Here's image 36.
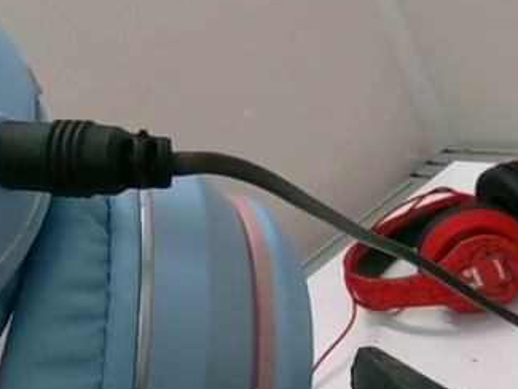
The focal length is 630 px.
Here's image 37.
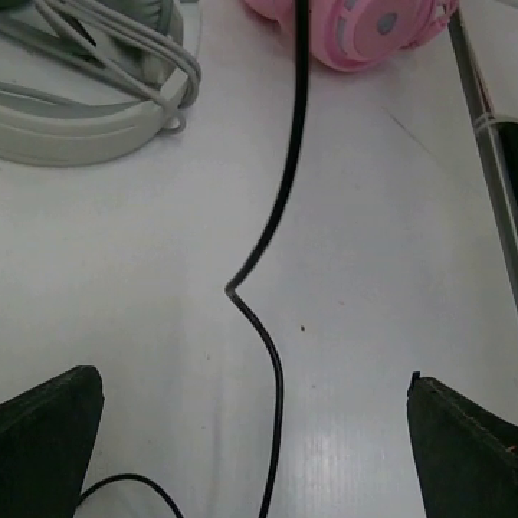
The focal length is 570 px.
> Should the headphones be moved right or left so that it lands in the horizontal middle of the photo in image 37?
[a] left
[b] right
b
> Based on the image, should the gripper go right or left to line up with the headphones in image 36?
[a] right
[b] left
a
